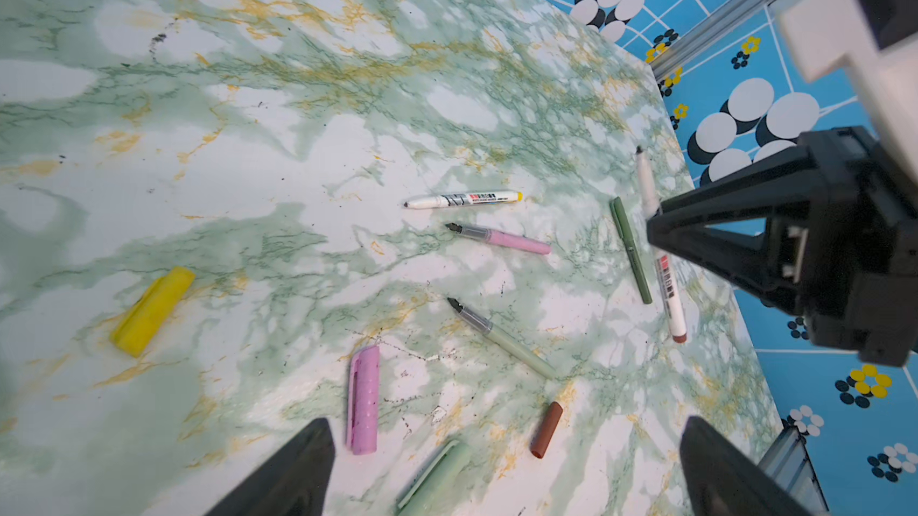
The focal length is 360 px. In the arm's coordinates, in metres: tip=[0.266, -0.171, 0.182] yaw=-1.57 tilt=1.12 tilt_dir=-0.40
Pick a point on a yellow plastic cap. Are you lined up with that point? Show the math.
Yellow plastic cap: pixel (152, 312)
Spot straight below the gripper: (319, 440)
Error right in the picture ≈ -0.091 m
Error up in the picture ≈ 0.051 m
Picture right, in the arm's axes = (cos(yaw), sin(yaw)) = (cos(-1.57), sin(-1.57)) = (0.001, -1.000)
Picture up, in the arm's axes = (-sin(yaw), cos(yaw)) = (1.000, 0.001)
Move = error right × picture right + error up × picture up = -0.091 × (0.001, -1.000) + 0.051 × (1.000, 0.001) = (0.051, 0.091) m
Goal = tip + move = (0.266, -0.171) + (0.051, 0.091) = (0.317, -0.080) m
Distance to move = √(0.051² + 0.091²) = 0.104 m
Lined up (within 0.02 m)? 0.104 ≥ 0.02, so no
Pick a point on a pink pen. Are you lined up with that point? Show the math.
Pink pen: pixel (503, 238)
Spot straight below the gripper: (319, 440)
Error right in the picture ≈ 0.123 m
Error up in the picture ≈ 0.157 m
Picture right, in the arm's axes = (cos(yaw), sin(yaw)) = (cos(-1.57), sin(-1.57)) = (0.001, -1.000)
Picture up, in the arm's axes = (-sin(yaw), cos(yaw)) = (1.000, 0.001)
Move = error right × picture right + error up × picture up = 0.123 × (0.001, -1.000) + 0.157 × (1.000, 0.001) = (0.157, -0.123) m
Goal = tip + move = (0.266, -0.171) + (0.157, -0.123) = (0.423, -0.294) m
Distance to move = √(0.157² + (-0.123)²) = 0.199 m
Lined up (within 0.02 m)? 0.199 ≥ 0.02, so no
